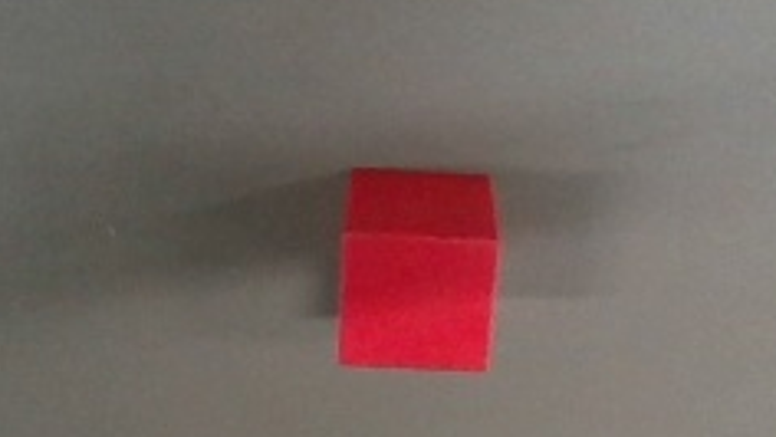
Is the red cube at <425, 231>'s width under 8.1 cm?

Yes.

